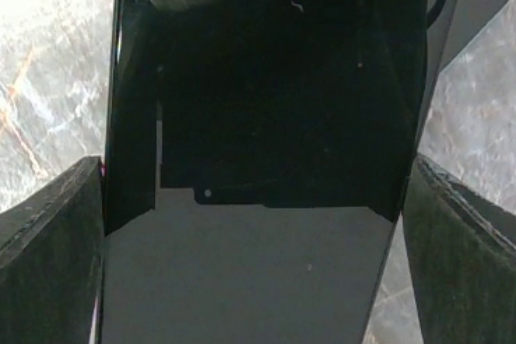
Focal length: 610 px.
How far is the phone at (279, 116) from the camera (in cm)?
13.7
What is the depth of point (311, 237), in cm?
14.6
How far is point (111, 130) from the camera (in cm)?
13.4
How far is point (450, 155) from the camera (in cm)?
26.3
